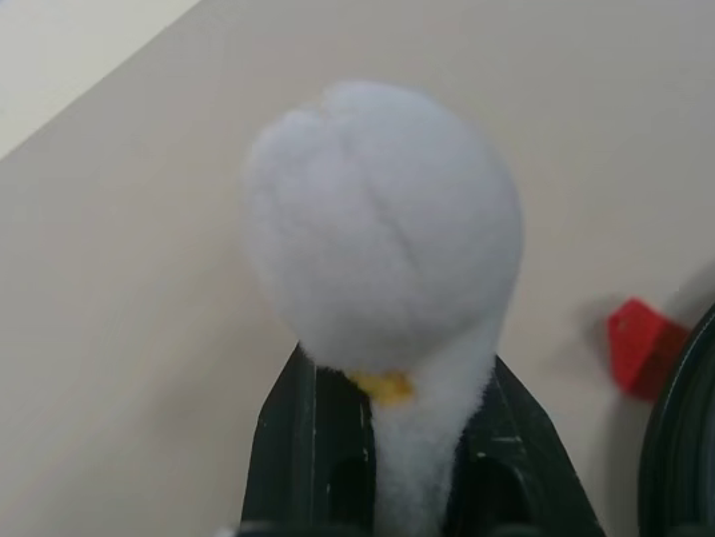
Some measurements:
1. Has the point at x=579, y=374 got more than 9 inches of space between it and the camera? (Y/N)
N
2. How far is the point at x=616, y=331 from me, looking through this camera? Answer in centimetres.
16.3 centimetres
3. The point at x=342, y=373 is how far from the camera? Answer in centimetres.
6.9 centimetres
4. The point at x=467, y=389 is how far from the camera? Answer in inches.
2.6 inches
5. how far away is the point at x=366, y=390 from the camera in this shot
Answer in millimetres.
67 millimetres
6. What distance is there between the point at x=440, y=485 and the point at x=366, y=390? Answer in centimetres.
1.4 centimetres
